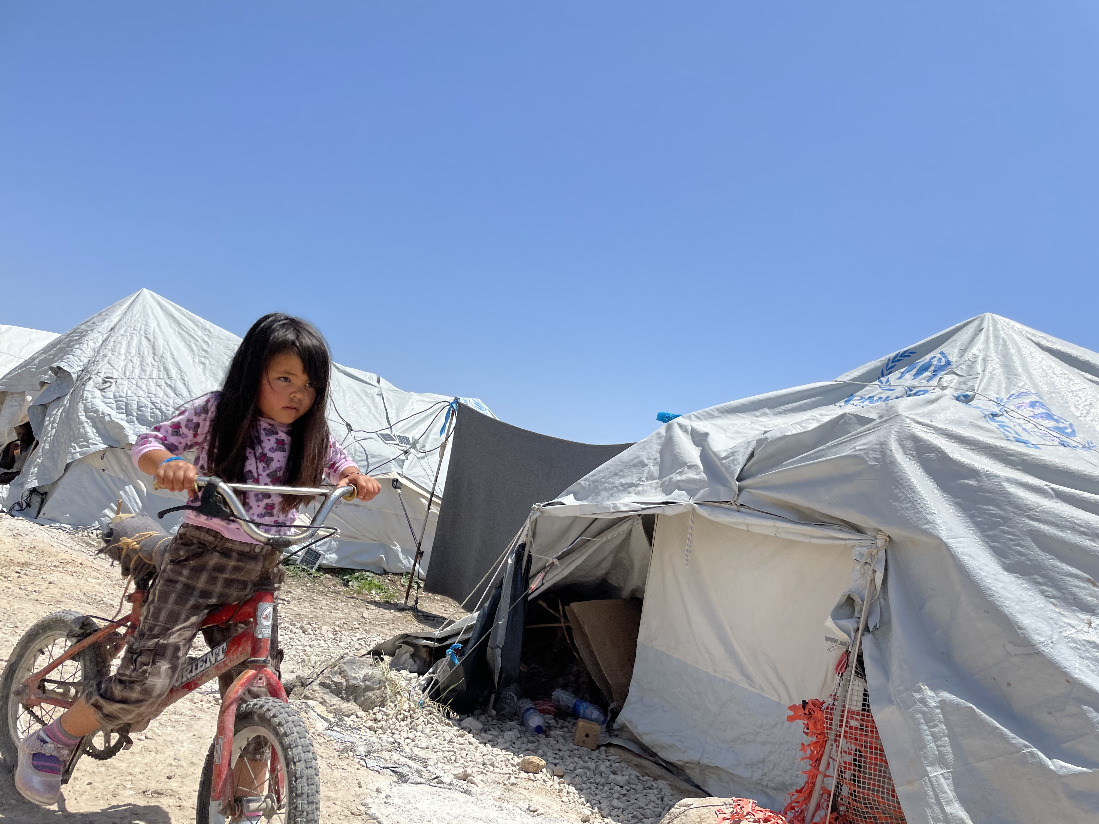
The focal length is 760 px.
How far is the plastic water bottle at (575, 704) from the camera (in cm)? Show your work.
Opposite edges: (552, 694), (606, 720)
Actual size ≈ 41.1 cm
Size in pixels = √((606 − 552)² + (720 − 694)²) = 60 px
Depth = focal length × actual size / size in pixels = 760 × 41.1 / 60 = 520.6 cm
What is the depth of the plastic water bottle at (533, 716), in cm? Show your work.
Opposite edges: (524, 698), (540, 734)
Actual size ≈ 25.4 cm
Size in pixels = √((540 − 524)² + (734 − 698)²) = 39 px
Depth = focal length × actual size / size in pixels = 760 × 25.4 / 39 = 495.0 cm
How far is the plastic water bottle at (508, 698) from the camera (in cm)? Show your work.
Opposite edges: (513, 683), (503, 717)
Actual size ≈ 24.2 cm
Size in pixels = √((513 − 503)² + (717 − 683)²) = 35 px
Depth = focal length × actual size / size in pixels = 760 × 24.2 / 35 = 525.5 cm
